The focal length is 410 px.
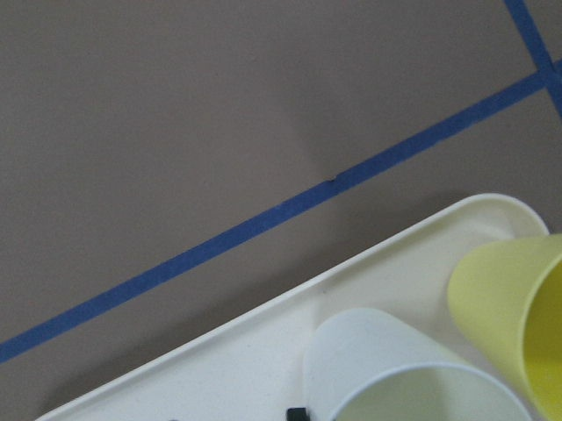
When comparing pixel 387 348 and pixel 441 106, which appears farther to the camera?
pixel 441 106

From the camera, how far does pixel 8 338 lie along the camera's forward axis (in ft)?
0.770

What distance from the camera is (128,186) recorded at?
0.240m

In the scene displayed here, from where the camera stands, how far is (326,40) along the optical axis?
0.244m

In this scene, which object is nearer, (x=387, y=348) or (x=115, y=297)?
(x=387, y=348)

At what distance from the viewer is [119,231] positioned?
0.239 meters

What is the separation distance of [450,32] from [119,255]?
0.781 ft

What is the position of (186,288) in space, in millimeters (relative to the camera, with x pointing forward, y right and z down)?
(239, -55, 45)

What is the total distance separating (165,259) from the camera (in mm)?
239

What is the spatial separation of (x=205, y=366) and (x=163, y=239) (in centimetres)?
7.7

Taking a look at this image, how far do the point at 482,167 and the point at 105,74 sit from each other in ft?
0.757

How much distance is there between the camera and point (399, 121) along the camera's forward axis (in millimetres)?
244

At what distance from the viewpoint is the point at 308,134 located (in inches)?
9.56

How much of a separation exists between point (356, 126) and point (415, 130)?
35 millimetres

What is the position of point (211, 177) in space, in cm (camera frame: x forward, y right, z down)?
(24.1, -4.2, -2.1)

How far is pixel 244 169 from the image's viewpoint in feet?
0.793

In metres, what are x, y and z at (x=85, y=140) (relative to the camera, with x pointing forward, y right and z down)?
(0.240, -0.115, -0.043)

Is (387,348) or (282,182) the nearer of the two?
(387,348)

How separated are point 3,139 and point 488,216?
0.944 ft

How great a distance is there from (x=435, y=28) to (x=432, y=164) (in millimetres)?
82

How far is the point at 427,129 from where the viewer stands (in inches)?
9.56
